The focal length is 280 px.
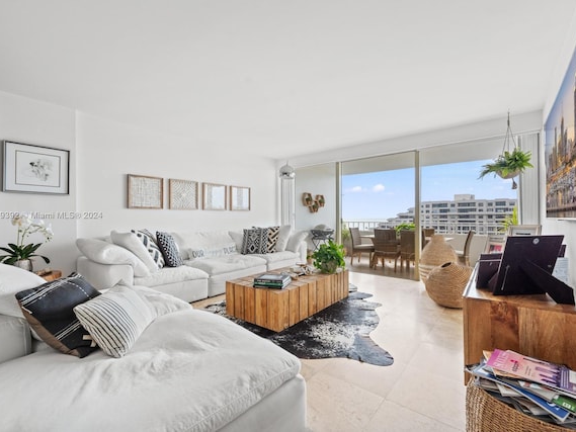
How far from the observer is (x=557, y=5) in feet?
5.69

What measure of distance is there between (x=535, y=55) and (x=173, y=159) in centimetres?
451

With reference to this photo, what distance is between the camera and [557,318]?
119 cm

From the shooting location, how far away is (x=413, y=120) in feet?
12.6

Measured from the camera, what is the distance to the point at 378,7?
1.77m

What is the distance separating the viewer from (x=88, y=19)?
1.92 m

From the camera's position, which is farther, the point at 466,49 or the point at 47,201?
the point at 47,201

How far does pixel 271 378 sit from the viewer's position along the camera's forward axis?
1.09 m

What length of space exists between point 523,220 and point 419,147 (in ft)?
5.70

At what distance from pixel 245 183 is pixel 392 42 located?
4.01 m

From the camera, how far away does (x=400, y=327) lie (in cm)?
259

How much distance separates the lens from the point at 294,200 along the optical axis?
21.1ft

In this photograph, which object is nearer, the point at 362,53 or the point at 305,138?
the point at 362,53

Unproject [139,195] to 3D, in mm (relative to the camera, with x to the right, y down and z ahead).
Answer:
(-2143, -293, 4138)

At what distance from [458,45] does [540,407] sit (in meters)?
2.36

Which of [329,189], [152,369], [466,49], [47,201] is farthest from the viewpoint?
[329,189]

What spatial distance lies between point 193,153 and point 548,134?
453 cm

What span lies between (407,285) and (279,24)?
3677 millimetres

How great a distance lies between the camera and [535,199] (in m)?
3.46

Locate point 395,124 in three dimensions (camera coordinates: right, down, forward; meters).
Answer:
(1.56, -1.32, 4.02)

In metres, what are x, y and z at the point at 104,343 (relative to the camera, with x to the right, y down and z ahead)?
(-0.77, 0.53, 1.21)

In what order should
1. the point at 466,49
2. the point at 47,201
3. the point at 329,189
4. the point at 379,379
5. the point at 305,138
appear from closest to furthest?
1. the point at 379,379
2. the point at 466,49
3. the point at 47,201
4. the point at 305,138
5. the point at 329,189

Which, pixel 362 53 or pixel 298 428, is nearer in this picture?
pixel 298 428
